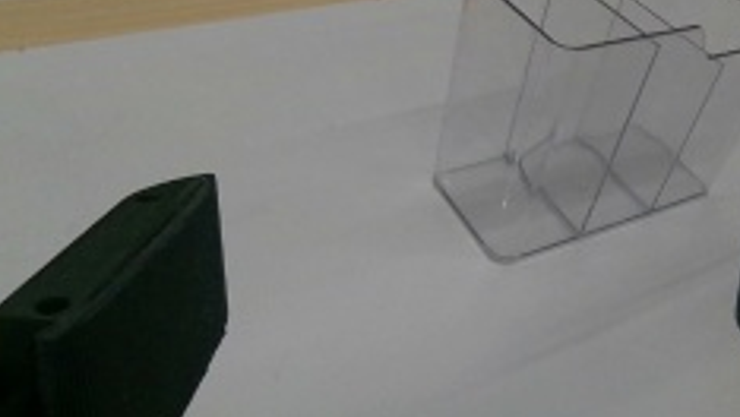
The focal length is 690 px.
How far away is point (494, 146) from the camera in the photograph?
0.256 meters

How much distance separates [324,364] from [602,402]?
98 millimetres

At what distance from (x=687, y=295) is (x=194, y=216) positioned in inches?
9.35

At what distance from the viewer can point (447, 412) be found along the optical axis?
8.95 inches

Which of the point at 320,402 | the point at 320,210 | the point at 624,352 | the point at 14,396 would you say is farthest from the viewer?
the point at 320,210

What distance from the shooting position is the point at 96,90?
340 mm

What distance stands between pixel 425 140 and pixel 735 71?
0.140 m

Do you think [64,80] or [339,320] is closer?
[339,320]

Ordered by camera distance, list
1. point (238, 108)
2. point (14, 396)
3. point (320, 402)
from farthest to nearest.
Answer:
point (238, 108), point (320, 402), point (14, 396)

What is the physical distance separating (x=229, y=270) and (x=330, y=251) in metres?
0.039

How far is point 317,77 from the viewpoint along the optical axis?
1.186 ft

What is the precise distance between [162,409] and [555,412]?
17.5 cm

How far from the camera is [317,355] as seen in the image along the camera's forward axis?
24.1 centimetres

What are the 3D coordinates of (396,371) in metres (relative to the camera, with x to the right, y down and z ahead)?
(0.010, 0.056, 0.238)

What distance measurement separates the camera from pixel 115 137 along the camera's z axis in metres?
0.316

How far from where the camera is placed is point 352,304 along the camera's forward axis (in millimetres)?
257

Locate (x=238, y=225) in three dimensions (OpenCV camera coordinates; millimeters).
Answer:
(-52, 7, 283)

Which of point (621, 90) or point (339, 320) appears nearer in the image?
point (621, 90)

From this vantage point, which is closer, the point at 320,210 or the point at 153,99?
the point at 320,210

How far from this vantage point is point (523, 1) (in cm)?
26.3

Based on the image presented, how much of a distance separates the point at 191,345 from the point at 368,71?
0.961 ft

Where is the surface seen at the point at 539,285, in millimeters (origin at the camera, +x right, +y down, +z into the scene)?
(68, 31, 270)

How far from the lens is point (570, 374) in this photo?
24.1cm
